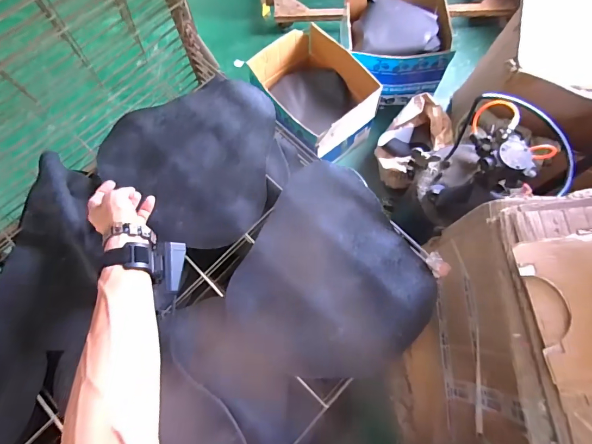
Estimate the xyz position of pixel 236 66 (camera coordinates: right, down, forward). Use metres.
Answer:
(-0.321, -0.838, 1.858)

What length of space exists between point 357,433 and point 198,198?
1172 mm

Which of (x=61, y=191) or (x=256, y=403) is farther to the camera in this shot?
(x=61, y=191)

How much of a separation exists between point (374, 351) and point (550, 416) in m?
0.327

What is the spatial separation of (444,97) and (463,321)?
55.52 inches

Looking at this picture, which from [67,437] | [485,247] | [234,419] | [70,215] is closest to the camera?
[67,437]

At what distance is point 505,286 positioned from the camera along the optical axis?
0.688m

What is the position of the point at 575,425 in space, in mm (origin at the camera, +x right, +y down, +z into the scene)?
(464, 337, 588)

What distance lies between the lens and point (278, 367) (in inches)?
22.45

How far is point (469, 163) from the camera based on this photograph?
3.654 ft

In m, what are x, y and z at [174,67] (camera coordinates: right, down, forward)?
(-0.272, -0.345, 0.773)

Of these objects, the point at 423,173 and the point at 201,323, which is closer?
the point at 201,323

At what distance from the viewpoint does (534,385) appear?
24.61 inches

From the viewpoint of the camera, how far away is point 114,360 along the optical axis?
0.358m

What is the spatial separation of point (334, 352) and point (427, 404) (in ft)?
2.813

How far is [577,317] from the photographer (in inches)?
24.73

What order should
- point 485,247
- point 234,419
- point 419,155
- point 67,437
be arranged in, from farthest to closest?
1. point 419,155
2. point 485,247
3. point 234,419
4. point 67,437

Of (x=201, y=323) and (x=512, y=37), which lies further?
(x=512, y=37)

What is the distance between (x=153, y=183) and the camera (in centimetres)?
63.6

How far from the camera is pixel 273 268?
23.65 inches

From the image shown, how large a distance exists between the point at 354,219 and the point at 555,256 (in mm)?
377

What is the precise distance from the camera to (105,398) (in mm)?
329

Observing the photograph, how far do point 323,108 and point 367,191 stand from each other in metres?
1.012
